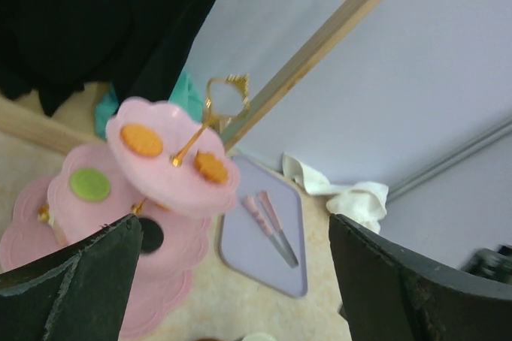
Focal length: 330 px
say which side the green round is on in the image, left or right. Left
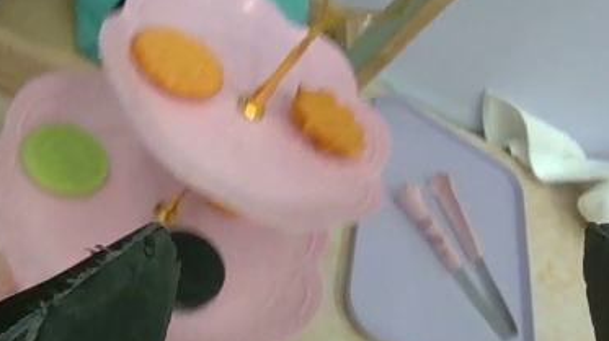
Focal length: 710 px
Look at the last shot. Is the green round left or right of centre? Left
